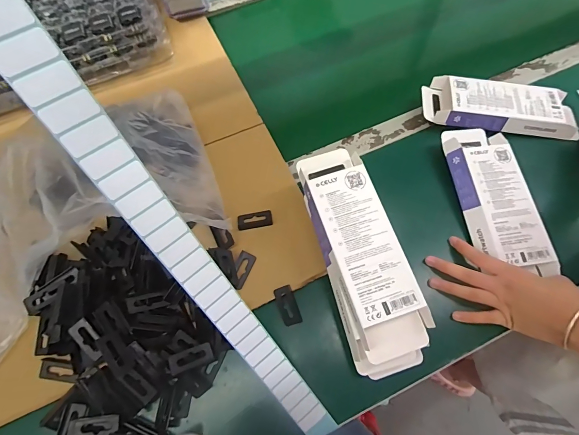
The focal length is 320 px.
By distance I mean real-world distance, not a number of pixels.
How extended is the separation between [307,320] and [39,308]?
326mm

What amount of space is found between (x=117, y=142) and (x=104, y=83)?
1.548 ft

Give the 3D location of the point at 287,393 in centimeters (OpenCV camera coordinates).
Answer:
(-0.2, 18.2, 33.2)

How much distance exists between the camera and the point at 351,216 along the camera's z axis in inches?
14.03

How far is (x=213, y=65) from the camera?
0.57 m

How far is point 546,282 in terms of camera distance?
0.36 m

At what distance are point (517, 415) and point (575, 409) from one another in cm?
10.9

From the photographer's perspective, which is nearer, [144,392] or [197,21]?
[144,392]

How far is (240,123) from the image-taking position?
0.52 m

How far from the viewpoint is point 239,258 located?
1.378ft

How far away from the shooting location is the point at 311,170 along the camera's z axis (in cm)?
40.2

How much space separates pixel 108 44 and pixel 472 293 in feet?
2.21

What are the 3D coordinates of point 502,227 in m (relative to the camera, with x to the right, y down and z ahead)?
(0.276, 0.013, 0.415)

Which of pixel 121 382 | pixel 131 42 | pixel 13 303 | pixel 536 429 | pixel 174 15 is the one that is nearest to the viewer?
pixel 121 382

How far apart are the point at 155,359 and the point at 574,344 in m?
0.43

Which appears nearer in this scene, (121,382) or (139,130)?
(121,382)

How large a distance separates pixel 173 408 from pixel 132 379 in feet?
0.19

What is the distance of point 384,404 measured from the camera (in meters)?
0.98

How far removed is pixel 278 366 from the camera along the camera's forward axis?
32.7cm

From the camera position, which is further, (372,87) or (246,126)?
(372,87)

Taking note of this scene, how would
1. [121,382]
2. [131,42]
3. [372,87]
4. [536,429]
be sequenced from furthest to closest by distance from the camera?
[372,87], [131,42], [536,429], [121,382]

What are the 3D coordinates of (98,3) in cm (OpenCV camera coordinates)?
(-34.8, -38.9, 58.6)

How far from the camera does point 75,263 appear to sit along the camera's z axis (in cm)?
41.7
